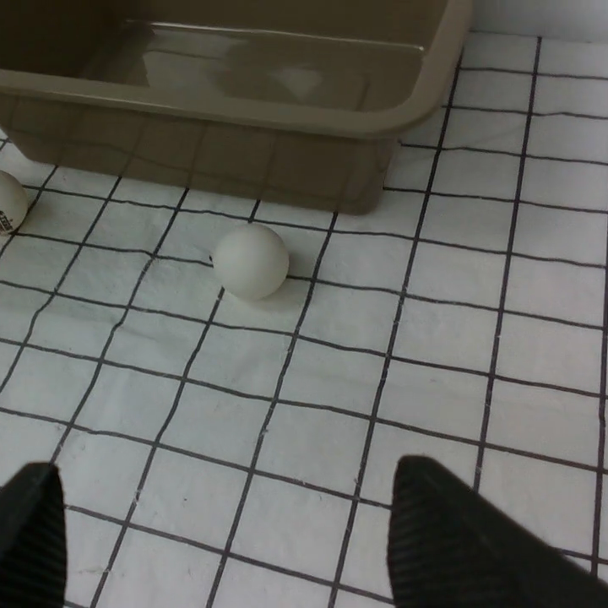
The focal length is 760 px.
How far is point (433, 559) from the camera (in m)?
0.10
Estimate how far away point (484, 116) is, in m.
0.48
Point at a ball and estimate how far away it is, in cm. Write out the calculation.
Location: (252, 252)
Edge pixels: (231, 231), (272, 292)
Apparent size = sqrt((272 - 231)**2 + (292 - 231)**2) = 73 px
Actual size ~ 3.9 cm
Depth = focal length * actual size / apparent size = 760 * 3.9 / 73 = 40.6 cm
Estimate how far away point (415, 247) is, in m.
0.42
